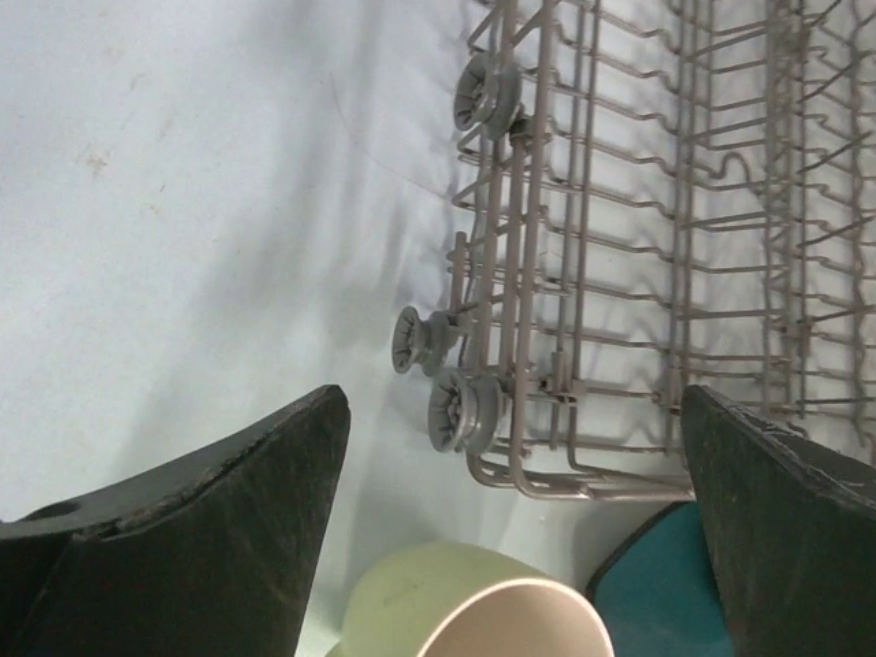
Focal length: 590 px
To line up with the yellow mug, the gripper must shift left.
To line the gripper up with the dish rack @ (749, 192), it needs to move 17.0 cm to the right.
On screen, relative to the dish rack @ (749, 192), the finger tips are lower.
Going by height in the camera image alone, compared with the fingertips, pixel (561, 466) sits lower.
